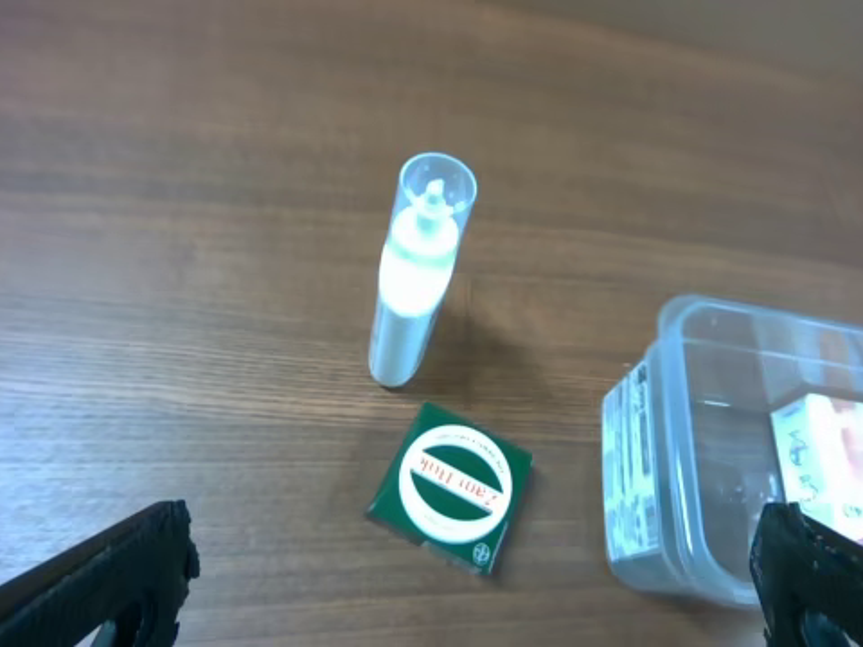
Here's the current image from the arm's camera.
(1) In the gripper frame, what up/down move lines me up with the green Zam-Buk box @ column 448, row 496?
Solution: Down by 12.5 cm.
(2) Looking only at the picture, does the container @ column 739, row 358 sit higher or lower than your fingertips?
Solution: Higher.
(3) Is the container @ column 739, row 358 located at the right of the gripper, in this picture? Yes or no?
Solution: Yes.
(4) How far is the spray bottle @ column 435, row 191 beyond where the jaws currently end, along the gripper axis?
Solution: 15.3 cm.
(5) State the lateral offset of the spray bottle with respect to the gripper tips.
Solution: Left by 1.5 cm.
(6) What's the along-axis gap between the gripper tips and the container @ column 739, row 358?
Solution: 20.8 cm.
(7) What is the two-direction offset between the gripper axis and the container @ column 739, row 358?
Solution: Right by 14.5 cm, down by 8.4 cm.
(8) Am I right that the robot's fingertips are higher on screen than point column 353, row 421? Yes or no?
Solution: No.
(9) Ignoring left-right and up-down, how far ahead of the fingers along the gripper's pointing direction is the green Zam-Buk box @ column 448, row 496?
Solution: 14.5 cm.
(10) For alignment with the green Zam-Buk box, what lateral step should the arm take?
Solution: Left by 1.3 cm.
